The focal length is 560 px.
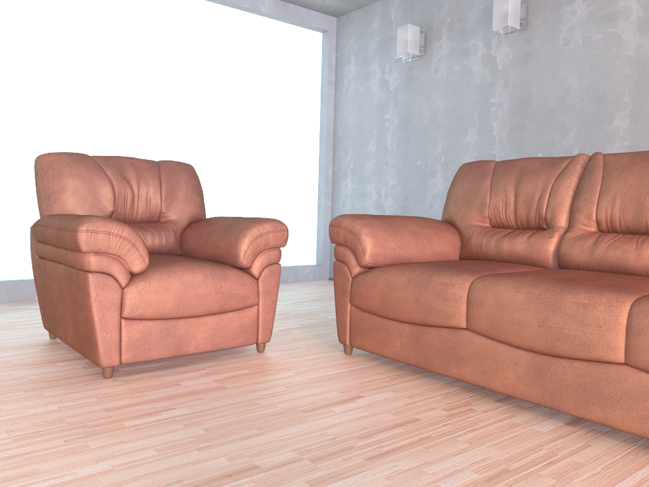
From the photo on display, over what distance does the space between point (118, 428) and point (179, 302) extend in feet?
2.20

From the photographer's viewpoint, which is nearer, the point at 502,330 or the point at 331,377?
the point at 502,330

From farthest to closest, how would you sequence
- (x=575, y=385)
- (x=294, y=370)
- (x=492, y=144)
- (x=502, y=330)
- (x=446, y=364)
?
(x=492, y=144)
(x=294, y=370)
(x=446, y=364)
(x=502, y=330)
(x=575, y=385)

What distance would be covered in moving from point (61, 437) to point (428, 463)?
104cm

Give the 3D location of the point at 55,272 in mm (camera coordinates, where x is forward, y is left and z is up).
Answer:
(2404, 1151, -123)

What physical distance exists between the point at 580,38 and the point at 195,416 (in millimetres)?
3179

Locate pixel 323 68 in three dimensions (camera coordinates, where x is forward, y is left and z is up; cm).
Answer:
(530, 1, 165)

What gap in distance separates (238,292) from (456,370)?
38.4 inches

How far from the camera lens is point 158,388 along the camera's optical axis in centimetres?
207

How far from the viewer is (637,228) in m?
2.27

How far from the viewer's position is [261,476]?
141cm

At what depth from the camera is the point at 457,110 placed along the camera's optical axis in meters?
4.21

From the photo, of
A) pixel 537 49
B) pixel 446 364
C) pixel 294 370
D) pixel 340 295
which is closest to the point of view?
pixel 446 364

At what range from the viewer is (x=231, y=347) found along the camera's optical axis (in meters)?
2.48

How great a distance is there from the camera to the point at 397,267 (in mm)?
2369

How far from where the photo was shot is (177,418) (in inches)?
70.2

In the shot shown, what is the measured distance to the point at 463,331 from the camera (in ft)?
6.83

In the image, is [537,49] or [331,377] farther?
[537,49]

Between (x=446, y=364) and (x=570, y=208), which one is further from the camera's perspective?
(x=570, y=208)

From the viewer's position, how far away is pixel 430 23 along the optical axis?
14.5 feet

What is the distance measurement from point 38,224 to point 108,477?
1454 mm

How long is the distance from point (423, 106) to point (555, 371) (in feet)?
10.0

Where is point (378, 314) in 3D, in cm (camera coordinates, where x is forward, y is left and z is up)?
(241, -23, -31)
